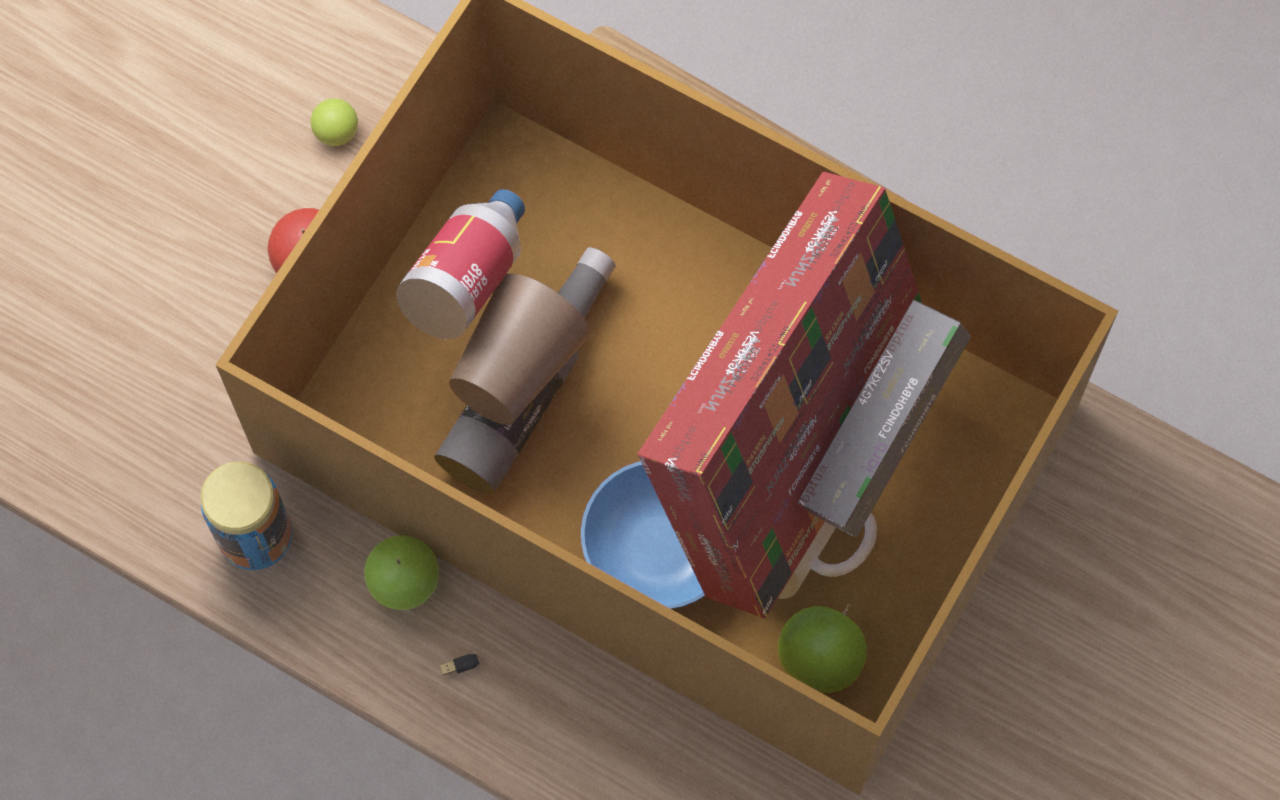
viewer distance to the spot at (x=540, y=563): 7 ft.
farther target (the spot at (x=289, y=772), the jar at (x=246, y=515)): The spot at (x=289, y=772).
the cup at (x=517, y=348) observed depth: 8 ft.
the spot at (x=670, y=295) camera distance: 8 ft.
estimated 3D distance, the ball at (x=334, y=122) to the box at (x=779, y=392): 2 ft.
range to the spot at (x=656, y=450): 7 ft.
